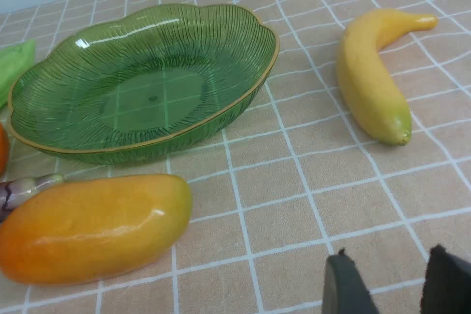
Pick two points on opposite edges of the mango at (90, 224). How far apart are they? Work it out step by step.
Physical size: about 6.0 cm
Edges: (86, 181), (97, 279)
Apparent size = sqrt((97 - 86)^2 + (279 - 181)^2) = 99 px
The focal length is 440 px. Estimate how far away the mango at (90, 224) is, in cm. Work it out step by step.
Depth = focal length * physical size / apparent size = 440 * 6.0 / 99 = 26.7 cm
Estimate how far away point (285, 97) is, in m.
0.393
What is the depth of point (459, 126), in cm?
32.2
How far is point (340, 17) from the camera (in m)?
0.483
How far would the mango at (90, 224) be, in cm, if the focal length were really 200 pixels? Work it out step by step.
Depth = focal length * physical size / apparent size = 200 * 6.0 / 99 = 12.1 cm
